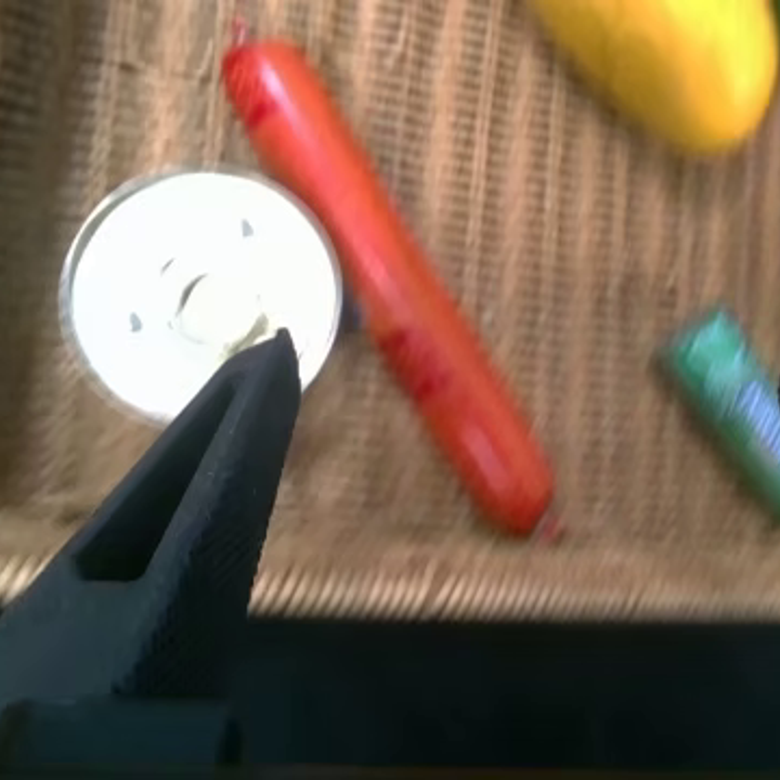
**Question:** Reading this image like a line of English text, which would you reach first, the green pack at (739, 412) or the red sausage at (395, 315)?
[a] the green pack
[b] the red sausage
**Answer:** b

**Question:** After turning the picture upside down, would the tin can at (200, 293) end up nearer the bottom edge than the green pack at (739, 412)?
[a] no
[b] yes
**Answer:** b

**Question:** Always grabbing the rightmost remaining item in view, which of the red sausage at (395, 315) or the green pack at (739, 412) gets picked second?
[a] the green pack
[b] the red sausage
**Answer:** b

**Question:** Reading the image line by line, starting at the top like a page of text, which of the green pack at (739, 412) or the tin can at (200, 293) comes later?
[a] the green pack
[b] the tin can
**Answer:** a

